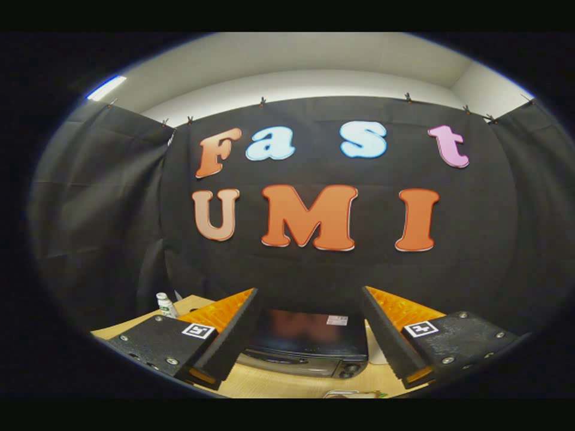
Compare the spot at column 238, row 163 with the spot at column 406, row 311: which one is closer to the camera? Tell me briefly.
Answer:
The spot at column 406, row 311 sits closer.
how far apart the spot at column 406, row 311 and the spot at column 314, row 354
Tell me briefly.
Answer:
Best guess: 0.395m.
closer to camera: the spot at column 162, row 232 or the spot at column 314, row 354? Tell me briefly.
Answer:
The spot at column 314, row 354 sits closer.
